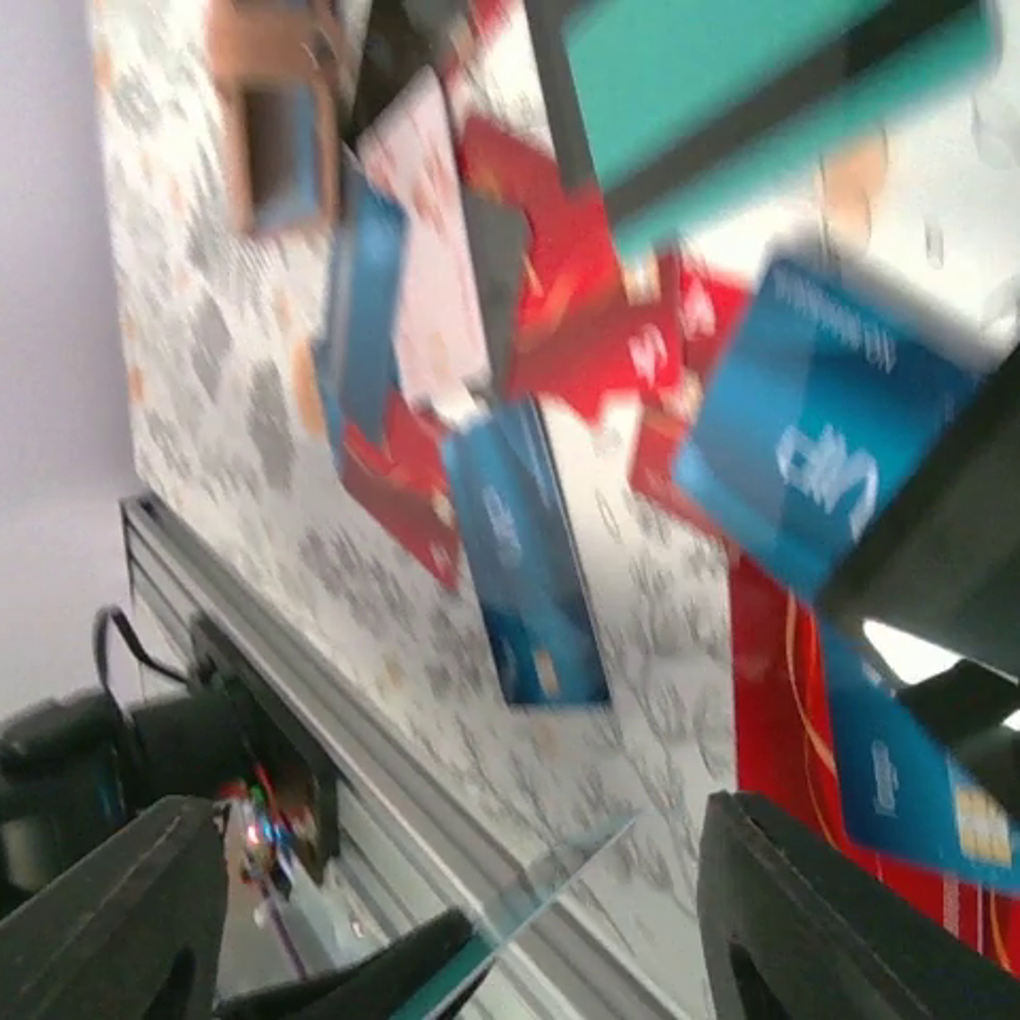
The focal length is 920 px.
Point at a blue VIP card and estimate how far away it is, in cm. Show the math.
Pixel: (498, 455)
Edge pixels: (487, 416), (559, 705)
Span in the image = sqrt((559 - 487)^2 + (705 - 416)^2) = 298 px
Physical span ≈ 8.4 cm
Depth = focal length * physical span / span in the image = 920 * 8.4 / 298 = 25.9 cm
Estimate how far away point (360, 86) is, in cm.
29.4
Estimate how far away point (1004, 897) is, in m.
0.149
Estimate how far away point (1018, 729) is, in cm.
14.1
